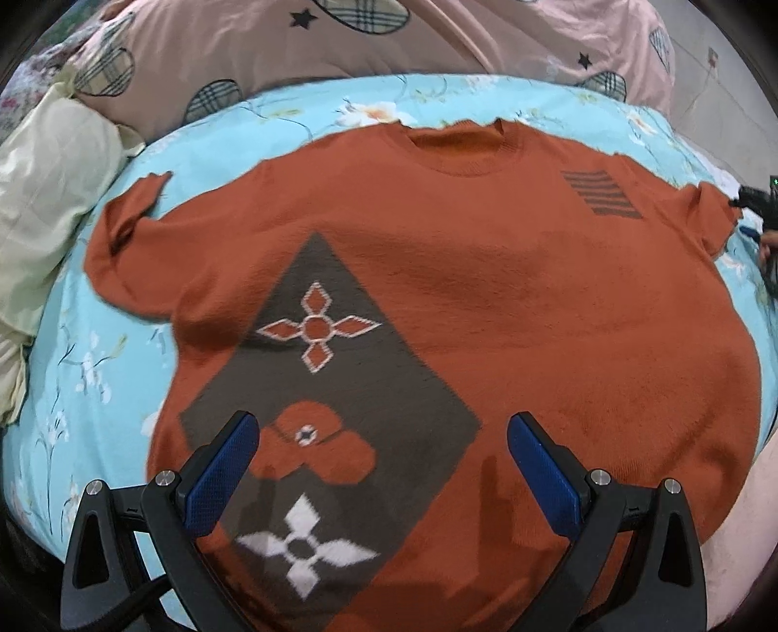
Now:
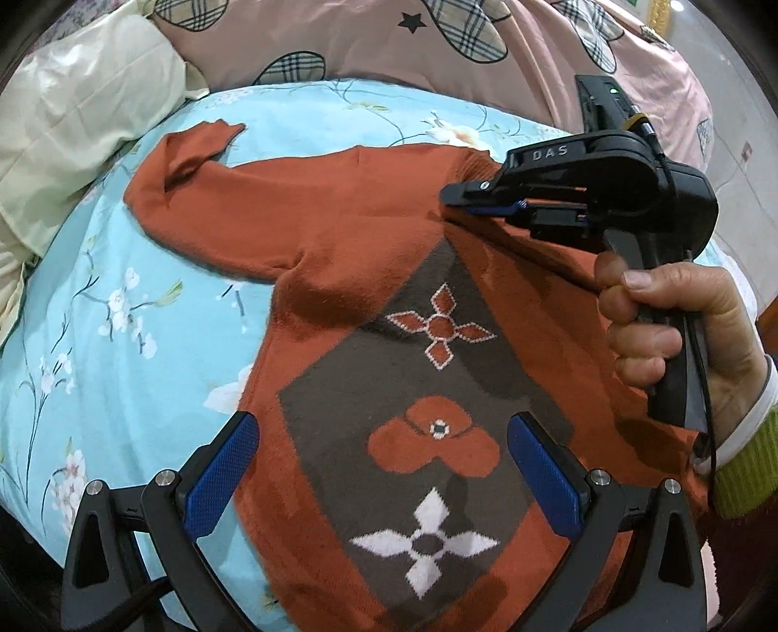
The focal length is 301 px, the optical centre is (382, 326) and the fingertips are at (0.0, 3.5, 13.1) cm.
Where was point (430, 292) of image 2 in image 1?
[300, 295]
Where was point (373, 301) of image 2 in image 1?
[240, 320]
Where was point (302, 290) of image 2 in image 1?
[182, 324]
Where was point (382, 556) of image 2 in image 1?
[263, 555]
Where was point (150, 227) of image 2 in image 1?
[103, 292]
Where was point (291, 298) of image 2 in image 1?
[183, 332]
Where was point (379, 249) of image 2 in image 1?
[247, 267]
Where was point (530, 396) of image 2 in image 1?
[421, 386]
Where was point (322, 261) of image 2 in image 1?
[202, 292]
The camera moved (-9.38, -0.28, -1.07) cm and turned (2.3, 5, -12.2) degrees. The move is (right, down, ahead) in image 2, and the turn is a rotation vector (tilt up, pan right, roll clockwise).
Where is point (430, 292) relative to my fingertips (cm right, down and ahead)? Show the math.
In image 1: (300, 295)
Lens distortion: small
With the camera's turn undone = (300, 295) rotated by (-2.3, -5, 12.2) degrees = (279, 287)
Parallax in x = 279 - 430 = -151 px
Pixels from centre = 279 - 382 = -103 px
Depth = (focal length · move right - pixels from centre · move ahead) / parallax = (301 · (-9.38) - (-103) · (-1.07)) / (-151) = (-2823.38 - 110.21) / (-151) = -2933.59 / (-151) = 19.4 cm
Right of the camera = (x - centre x) · depth / focal length = (430 - 382) · 19.4 / 301 = 3.1 cm
Down from the camera = (y - centre y) · depth / focal length = (292 - 326) · 19.4 / 301 = -2.2 cm
Offset = (right, down, depth) - fingertips = (3.1, -2.2, 19.4) - (0.0, 3.5, 13.1) = (3.1, -5.7, 6.3) cm
Between the fingers? no
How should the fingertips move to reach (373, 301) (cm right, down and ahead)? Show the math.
In image 1: (240, 320)
Lens distortion: small
With the camera's turn undone = (240, 320) rotated by (-2.3, -5, 12.2) degrees = (210, 298)
Parallax in x = 210 - 373 = -163 px
Pixels from centre = 210 - 382 = -172 px
Depth = (focal length · move right - pixels from centre · move ahead) / parallax = (301 · (-9.38) - (-172) · (-1.07)) / (-163) = (-2823.38 - 184.04) / (-163) = -3007.42 / (-163) = 18.5 cm
Right of the camera = (x - centre x) · depth / focal length = (373 - 382) · 18.5 / 301 = -0.6 cm
Down from the camera = (y - centre y) · depth / focal length = (301 - 326) · 18.5 / 301 = -1.5 cm
Offset = (right, down, depth) - fingertips = (-0.6, -1.5, 18.5) - (0.0, 3.5, 13.1) = (-0.6, -5.0, 5.4) cm
Between the fingers? no
